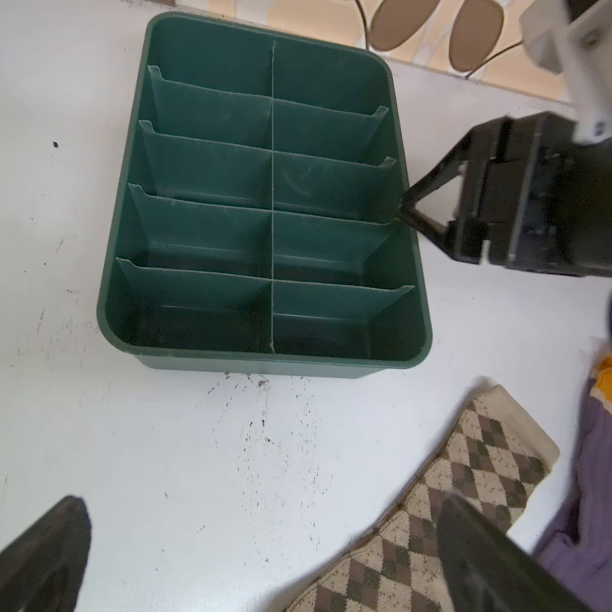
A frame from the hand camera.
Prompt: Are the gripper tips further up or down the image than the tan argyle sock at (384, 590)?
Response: up

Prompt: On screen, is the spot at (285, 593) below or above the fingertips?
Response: below

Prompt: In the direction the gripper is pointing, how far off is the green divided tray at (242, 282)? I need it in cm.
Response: 19.8

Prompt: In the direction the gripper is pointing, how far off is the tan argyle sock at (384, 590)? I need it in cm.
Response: 9.1

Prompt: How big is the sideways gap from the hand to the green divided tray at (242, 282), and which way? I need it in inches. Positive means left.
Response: +0.6

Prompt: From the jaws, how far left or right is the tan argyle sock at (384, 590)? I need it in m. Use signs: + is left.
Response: -0.093

